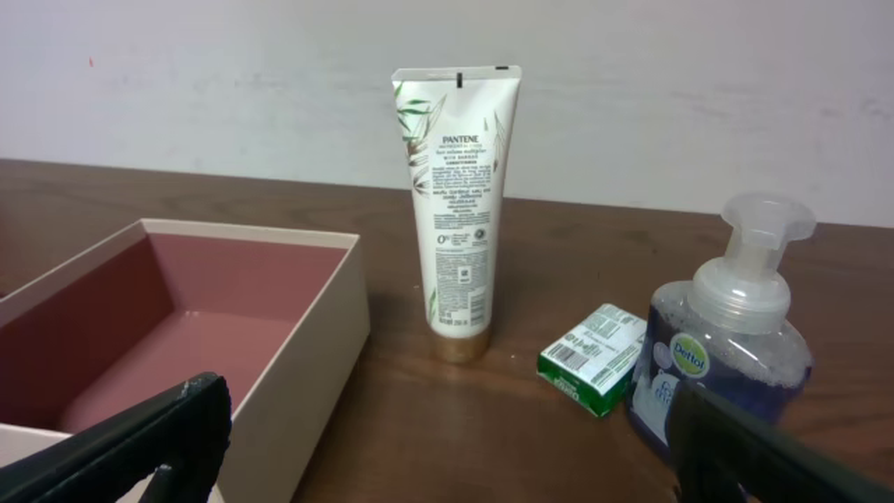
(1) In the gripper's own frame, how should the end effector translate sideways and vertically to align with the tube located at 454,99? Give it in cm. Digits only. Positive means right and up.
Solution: [0.6, 4.0]
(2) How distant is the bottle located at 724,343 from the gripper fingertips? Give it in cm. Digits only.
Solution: 18.3
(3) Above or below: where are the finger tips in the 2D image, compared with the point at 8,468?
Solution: above
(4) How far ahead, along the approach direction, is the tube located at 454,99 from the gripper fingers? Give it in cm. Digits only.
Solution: 20.8
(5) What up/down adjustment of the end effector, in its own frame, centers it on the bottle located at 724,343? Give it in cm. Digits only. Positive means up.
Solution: -6.0
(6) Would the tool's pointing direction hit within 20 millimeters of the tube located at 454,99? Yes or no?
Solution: no
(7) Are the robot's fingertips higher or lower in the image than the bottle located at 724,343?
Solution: lower
